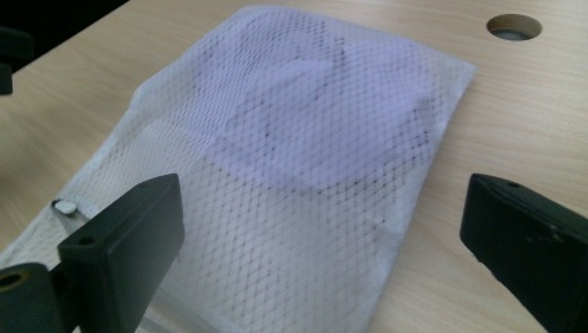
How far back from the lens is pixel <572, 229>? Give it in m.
Looks like 0.062 m.
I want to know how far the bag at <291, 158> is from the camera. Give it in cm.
Looks like 22.8 cm.
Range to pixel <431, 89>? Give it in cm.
That's 24.4 cm.
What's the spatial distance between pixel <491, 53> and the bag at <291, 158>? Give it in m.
It comes to 0.232 m.
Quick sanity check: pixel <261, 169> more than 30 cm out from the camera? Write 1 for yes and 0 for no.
0
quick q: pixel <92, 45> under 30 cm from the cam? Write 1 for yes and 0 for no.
0
